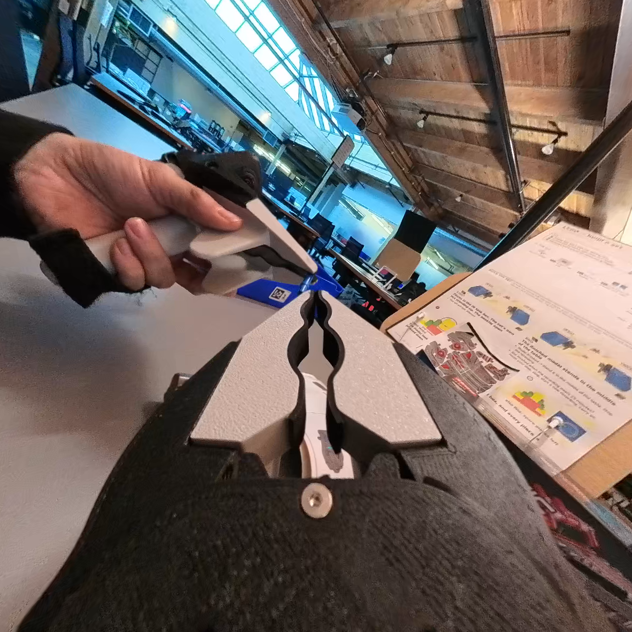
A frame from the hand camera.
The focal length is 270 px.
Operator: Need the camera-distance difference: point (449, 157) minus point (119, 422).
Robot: about 4.69 m
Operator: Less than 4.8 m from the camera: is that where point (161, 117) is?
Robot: yes
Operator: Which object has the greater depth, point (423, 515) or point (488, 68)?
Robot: point (488, 68)
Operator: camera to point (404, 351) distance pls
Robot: about 0.09 m
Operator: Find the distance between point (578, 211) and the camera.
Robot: about 4.30 m
